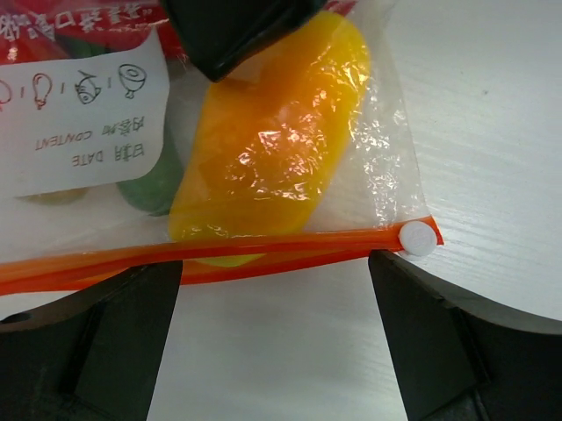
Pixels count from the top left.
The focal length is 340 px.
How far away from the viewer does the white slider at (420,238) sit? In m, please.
0.152 m
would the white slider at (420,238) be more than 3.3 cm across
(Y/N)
N
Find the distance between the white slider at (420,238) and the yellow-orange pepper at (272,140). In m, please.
0.079 m
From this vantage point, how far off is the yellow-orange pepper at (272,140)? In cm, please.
13.0 cm
